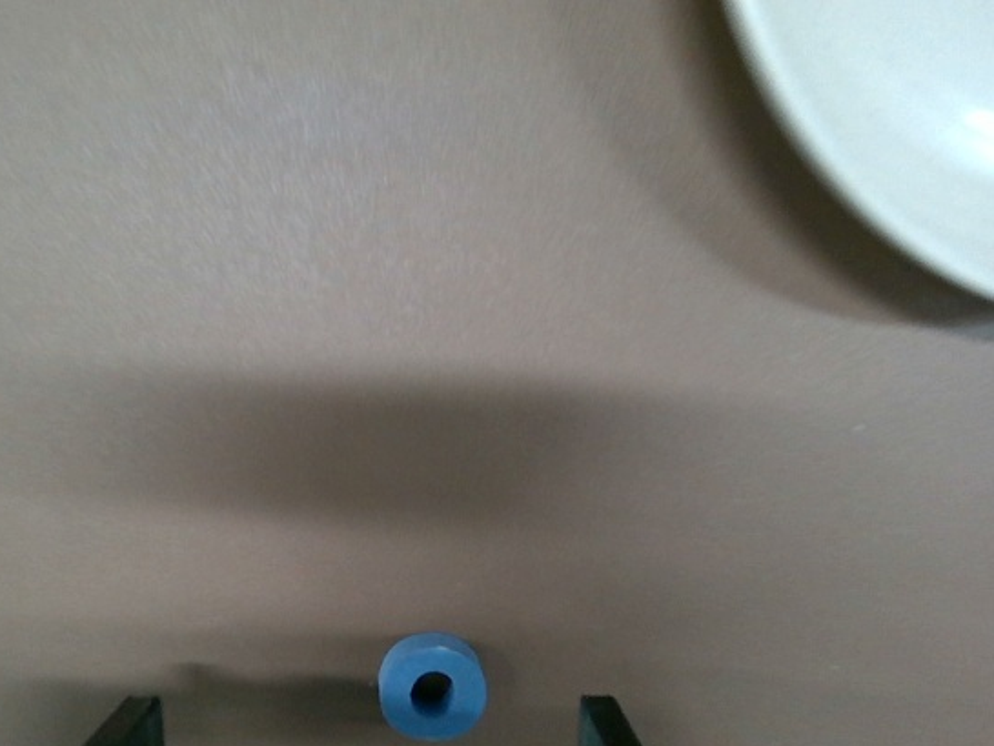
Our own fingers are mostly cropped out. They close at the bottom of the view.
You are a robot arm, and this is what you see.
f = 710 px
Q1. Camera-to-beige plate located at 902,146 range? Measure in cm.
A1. 15 cm

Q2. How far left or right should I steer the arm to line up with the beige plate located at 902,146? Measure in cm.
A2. right by 11 cm

